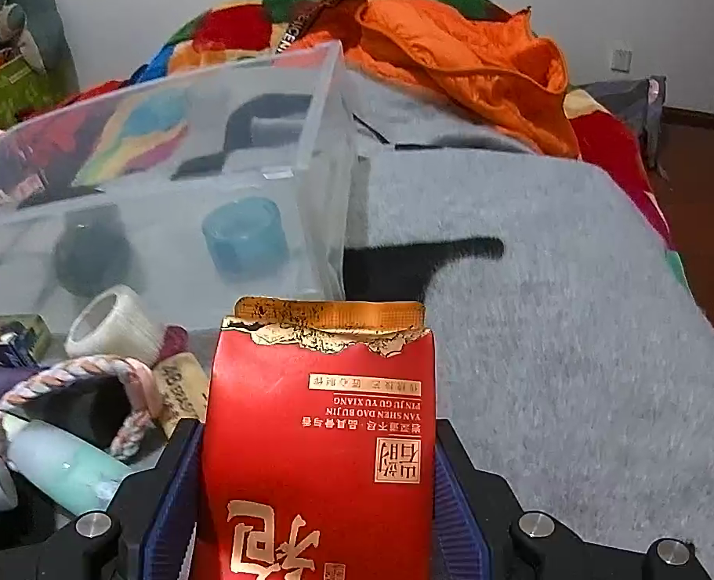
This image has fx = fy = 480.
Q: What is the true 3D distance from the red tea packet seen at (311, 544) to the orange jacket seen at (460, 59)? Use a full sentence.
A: Between the red tea packet seen at (311, 544) and the orange jacket seen at (460, 59), the distance is 49.2 centimetres.
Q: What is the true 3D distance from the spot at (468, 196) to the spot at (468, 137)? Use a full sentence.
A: Between the spot at (468, 196) and the spot at (468, 137), the distance is 19.3 centimetres.
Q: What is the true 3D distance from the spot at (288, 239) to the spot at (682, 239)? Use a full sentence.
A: Between the spot at (288, 239) and the spot at (682, 239), the distance is 145.5 centimetres.
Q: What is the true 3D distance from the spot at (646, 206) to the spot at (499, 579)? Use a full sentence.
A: Between the spot at (646, 206) and the spot at (499, 579), the distance is 62.8 centimetres.
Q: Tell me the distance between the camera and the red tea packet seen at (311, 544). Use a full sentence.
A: The red tea packet seen at (311, 544) sits 9.5 centimetres from the camera.
